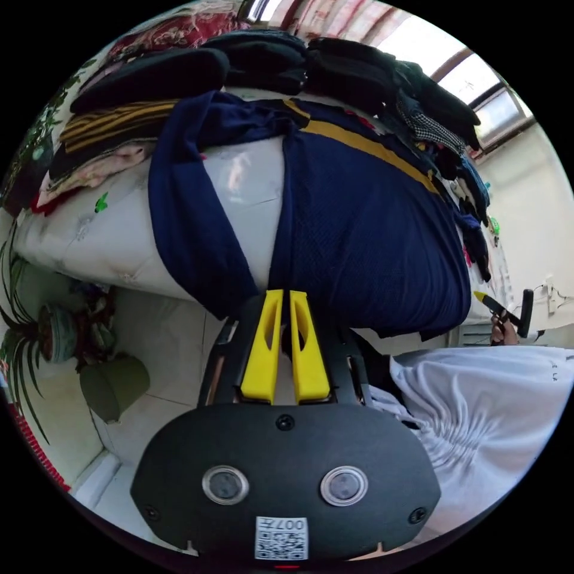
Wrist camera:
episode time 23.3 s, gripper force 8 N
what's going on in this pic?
A gripper with yellow jaws is at the edge of a white-covered surface where a navy garment with a mustard stripe is spread out, with piles of folded clothes behind it.

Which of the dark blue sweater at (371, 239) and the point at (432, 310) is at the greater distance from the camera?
The point at (432, 310) is the farther one.

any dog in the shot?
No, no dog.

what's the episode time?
The episode time is 23.3 s.

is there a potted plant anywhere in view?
Yes, on the left.

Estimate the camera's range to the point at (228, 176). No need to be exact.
Estimated at 17 cm.

